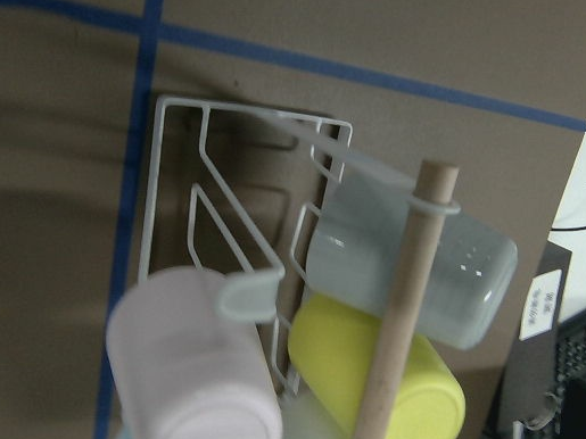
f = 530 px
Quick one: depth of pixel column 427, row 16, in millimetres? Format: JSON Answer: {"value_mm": 365}
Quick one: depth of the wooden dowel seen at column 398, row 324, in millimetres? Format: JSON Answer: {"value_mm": 206}
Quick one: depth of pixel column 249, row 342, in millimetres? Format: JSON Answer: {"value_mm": 223}
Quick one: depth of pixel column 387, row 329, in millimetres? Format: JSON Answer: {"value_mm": 208}
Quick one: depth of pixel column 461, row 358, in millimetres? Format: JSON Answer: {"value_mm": 522}
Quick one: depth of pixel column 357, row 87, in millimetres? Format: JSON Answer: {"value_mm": 360}
